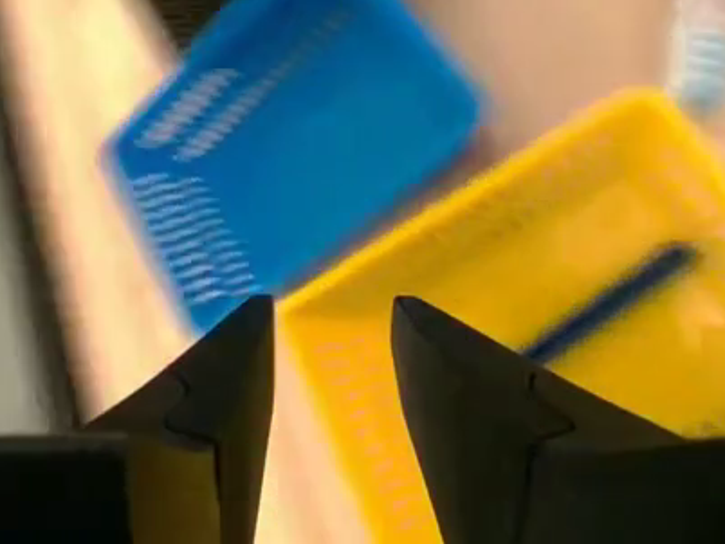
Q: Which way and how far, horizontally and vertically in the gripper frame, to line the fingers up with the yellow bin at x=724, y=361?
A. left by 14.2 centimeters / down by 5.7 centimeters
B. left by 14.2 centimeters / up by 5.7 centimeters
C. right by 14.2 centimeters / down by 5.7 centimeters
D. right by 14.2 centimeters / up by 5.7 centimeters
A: C
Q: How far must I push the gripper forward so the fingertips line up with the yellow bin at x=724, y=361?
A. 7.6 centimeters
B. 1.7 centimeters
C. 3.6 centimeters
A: A
